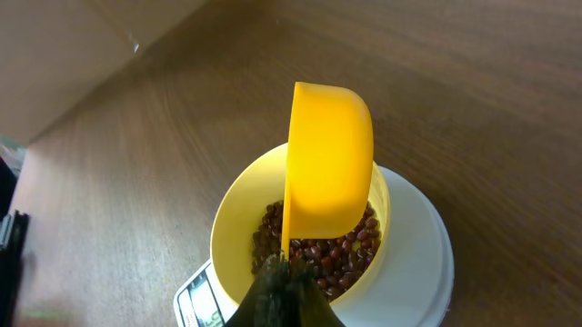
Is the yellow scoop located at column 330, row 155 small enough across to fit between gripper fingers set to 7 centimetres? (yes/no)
yes
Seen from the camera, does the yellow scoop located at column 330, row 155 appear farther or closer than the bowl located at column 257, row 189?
closer
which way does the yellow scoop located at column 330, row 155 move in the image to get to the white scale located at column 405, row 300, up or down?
down
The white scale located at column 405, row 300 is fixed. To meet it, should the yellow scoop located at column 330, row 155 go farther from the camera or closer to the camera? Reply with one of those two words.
farther
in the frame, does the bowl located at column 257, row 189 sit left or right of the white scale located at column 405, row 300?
left
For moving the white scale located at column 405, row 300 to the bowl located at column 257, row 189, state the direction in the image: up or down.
up
